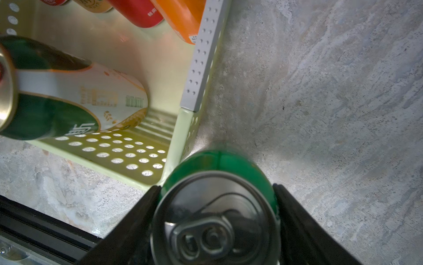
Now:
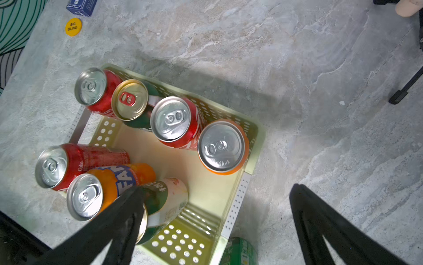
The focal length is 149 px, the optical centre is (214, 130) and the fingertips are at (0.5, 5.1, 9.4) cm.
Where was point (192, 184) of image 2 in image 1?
[154, 82]
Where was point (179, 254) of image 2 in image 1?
[130, 160]
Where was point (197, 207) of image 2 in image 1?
[164, 111]
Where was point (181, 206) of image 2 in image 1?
[132, 104]
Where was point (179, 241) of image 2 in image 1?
[134, 150]
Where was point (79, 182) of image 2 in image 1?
out of view
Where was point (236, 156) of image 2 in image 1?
out of view
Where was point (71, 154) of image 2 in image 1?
out of view
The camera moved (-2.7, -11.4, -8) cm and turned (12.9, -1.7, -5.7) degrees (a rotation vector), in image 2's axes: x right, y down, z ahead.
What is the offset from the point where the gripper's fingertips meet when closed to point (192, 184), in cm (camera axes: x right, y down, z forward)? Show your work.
Match in image 1: (154, 82)
Lens distortion: small, but non-square pixels can throw off triangulation
Depth by eye ≈ 27.7 cm
Right of the camera ≈ -3.9 cm
Down from the camera ≈ 9.2 cm
From the fingertips = (right, down, depth) - fingertips = (-3.9, 9.2, 27.7) - (0.5, 5.1, 9.4) = (-4.4, 4.1, 18.3) cm
If I closed now, would that point be between the fingertips? no
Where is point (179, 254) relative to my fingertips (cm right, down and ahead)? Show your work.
Match in image 1: (130, 160)
Lens distortion: small, but non-square pixels can throw off triangulation
Depth by eye ≈ 21.4 cm
Right of the camera ≈ -5.0 cm
Down from the camera ≈ 16.6 cm
From the fingertips = (right, down, depth) - fingertips = (-5.0, 16.6, 21.4) - (0.5, 5.1, 9.4) = (-5.5, 11.5, 12.0) cm
If I closed now, would that point be between the fingertips? no
